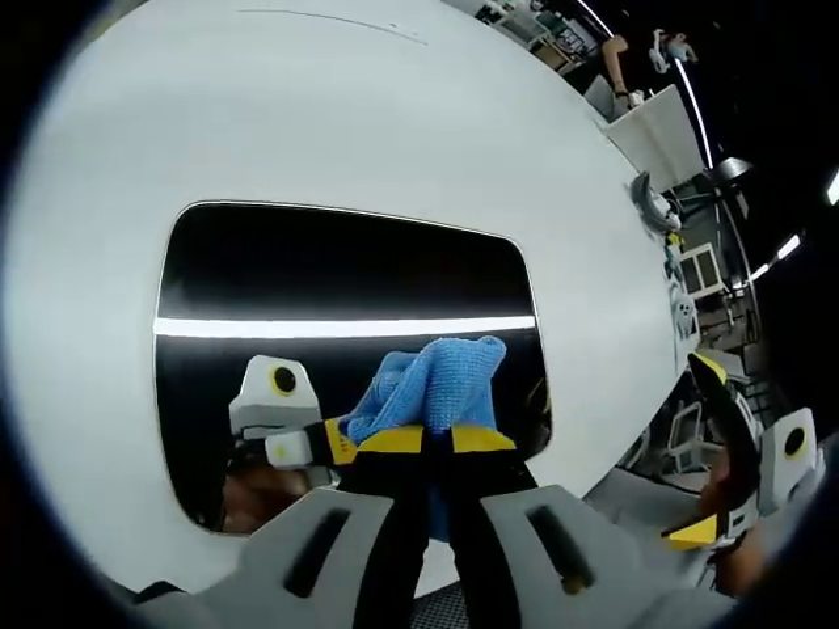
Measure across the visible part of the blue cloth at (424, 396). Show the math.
Actual size: about 3.4 cm
Edge pixels: (419, 352), (428, 429)
Size in pixels = sqrt((428 - 419)^2 + (429 - 352)^2) = 78 px
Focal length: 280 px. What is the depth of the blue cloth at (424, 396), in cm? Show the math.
Depth = focal length * actual size / size in pixels = 280 * 3.4 / 78 = 12.2 cm
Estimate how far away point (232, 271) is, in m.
0.106
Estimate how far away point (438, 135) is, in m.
0.209
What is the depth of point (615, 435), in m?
0.236
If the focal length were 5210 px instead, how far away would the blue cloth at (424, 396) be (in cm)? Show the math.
Depth = focal length * actual size / size in pixels = 5210 * 3.4 / 78 = 227.1 cm
